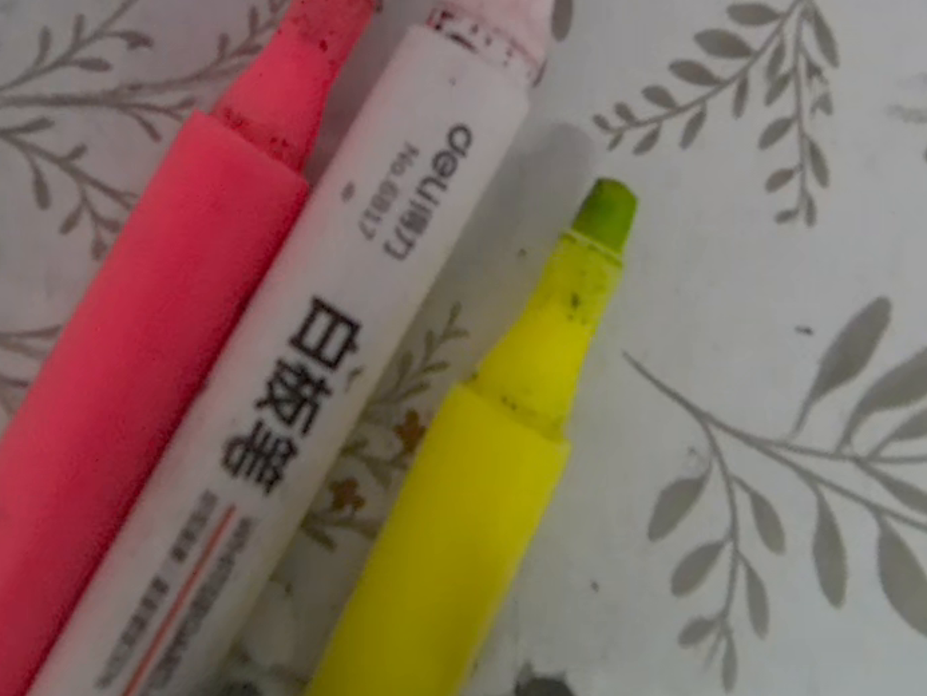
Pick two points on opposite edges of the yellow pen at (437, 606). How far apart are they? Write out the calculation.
Physical size: about 1.4 cm
Endpoints: (363, 572), (489, 630)
Size in the image = sqrt((489 - 363)^2 + (630 - 572)^2) = 139 px
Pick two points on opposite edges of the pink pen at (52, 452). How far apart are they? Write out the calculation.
Physical size: about 1.4 cm
Endpoints: (8, 427), (134, 498)
Size in the image = sqrt((134 - 8)^2 + (498 - 427)^2) = 145 px
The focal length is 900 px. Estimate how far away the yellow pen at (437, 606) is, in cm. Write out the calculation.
Depth = focal length * physical size / size in the image = 900 * 1.4 / 139 = 9.1 cm
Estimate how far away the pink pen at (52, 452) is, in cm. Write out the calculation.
Depth = focal length * physical size / size in the image = 900 * 1.4 / 145 = 8.7 cm
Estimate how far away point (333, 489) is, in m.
0.105
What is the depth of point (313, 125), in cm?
9.3
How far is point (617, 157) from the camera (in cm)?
10.6
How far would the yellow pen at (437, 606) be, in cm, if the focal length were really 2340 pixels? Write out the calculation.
Depth = focal length * physical size / size in the image = 2340 * 1.4 / 139 = 23.6 cm
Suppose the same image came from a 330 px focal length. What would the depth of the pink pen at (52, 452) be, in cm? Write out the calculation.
Depth = focal length * physical size / size in the image = 330 * 1.4 / 145 = 3.2 cm
